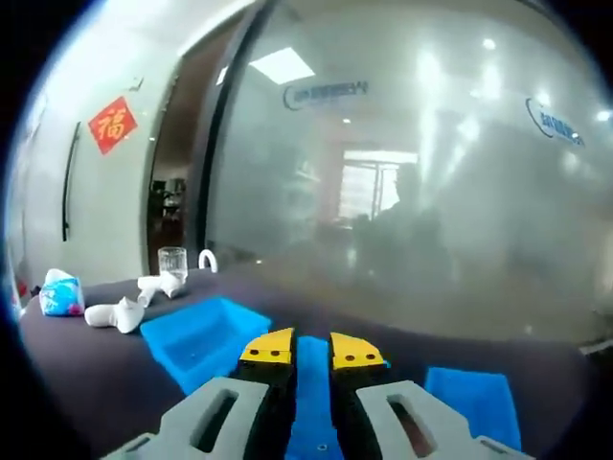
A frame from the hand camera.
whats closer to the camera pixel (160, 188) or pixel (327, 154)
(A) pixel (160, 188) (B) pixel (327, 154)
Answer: (B)
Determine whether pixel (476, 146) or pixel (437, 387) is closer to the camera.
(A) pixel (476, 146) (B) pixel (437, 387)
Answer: (B)
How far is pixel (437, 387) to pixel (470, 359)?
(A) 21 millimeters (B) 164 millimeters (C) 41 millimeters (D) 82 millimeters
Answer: (B)
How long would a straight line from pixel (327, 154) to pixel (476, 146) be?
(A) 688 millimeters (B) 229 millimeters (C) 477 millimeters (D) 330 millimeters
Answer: (D)
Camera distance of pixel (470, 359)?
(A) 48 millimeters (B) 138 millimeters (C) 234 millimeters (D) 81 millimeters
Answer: (C)
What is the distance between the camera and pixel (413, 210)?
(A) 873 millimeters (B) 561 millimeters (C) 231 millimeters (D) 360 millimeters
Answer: (D)
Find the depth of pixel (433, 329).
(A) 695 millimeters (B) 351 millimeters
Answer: (B)
